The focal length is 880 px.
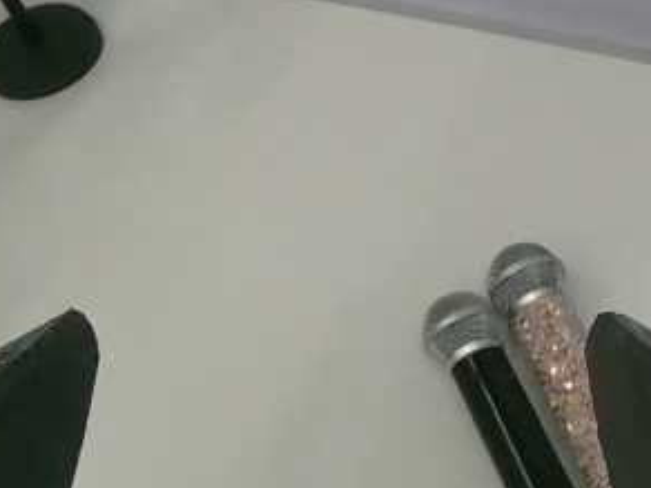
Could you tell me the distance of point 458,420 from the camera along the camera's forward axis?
1.777 ft

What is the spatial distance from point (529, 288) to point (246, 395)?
195 mm

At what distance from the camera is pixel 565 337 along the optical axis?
0.52 m

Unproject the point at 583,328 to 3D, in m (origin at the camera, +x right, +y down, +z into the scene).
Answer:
(0.157, 0.051, 0.527)

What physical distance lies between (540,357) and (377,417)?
4.30 inches

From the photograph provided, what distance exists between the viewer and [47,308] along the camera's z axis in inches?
25.47

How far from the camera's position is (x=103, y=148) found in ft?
2.41

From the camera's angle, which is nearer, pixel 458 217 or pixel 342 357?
pixel 342 357

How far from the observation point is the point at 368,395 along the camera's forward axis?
56.1 cm

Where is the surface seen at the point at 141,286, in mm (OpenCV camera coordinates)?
(-133, 31, 644)

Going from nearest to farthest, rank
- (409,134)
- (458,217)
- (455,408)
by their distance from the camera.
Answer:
1. (455,408)
2. (458,217)
3. (409,134)

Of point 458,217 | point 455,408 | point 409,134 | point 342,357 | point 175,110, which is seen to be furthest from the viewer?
point 175,110

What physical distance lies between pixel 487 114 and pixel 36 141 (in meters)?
0.38

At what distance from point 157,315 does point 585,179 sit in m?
0.32

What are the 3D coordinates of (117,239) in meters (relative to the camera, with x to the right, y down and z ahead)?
(-0.158, -0.004, 0.674)

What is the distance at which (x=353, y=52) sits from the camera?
0.75 m

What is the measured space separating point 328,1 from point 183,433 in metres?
0.43

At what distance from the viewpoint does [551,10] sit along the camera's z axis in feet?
2.40

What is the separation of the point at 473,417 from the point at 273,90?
0.35m

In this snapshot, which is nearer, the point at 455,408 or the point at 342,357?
the point at 455,408

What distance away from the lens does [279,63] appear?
75.8cm

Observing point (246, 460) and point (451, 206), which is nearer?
point (246, 460)

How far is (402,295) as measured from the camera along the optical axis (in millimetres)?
600
